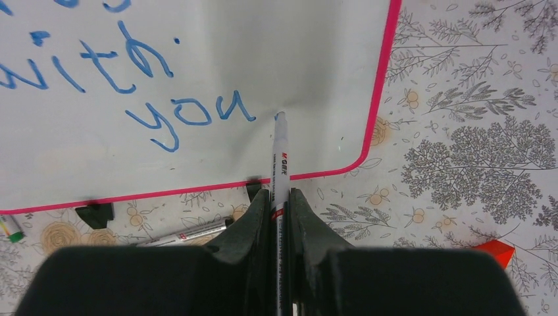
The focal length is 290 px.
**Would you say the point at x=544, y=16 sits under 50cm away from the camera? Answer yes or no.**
Yes.

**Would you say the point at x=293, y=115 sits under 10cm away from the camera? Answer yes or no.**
No.

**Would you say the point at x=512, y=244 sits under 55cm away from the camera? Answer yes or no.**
Yes.

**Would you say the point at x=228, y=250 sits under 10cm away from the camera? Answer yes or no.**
Yes.

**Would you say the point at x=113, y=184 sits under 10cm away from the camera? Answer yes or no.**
No.

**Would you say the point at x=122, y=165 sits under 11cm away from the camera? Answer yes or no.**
No.

